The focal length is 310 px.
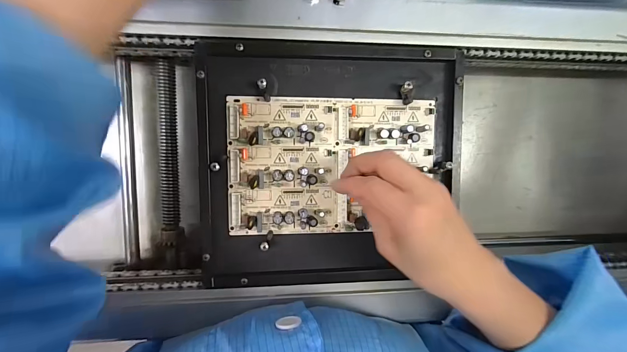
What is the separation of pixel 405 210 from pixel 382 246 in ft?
0.157

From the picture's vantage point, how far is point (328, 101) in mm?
305

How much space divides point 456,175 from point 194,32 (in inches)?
10.99

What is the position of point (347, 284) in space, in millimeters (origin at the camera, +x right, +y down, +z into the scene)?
(37, 116, 327)

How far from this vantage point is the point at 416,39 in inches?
12.10

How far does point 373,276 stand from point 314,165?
13.3 centimetres

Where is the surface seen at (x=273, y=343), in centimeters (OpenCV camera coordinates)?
(-2.8, 11.6, 21.2)

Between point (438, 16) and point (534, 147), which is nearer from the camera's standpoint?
point (438, 16)

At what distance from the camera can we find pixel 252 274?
313mm

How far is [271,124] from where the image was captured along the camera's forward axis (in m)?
0.301

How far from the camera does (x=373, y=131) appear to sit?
31.1cm

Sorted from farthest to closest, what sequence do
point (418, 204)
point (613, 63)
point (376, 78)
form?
point (613, 63) > point (376, 78) > point (418, 204)

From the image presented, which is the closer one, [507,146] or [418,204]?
[418,204]

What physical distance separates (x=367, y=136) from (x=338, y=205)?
0.245 feet

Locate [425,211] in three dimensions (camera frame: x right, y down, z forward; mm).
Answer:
(76, 24, 207)

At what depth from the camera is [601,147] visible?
1.536 feet

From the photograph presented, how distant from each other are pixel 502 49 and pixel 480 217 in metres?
0.229

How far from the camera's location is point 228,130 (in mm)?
296

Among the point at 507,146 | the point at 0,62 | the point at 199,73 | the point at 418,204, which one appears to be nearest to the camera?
the point at 0,62

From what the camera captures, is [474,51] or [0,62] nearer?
[0,62]

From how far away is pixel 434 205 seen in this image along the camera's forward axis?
0.212m

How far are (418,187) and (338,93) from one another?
13.5 cm

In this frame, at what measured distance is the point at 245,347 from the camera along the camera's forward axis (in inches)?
8.48
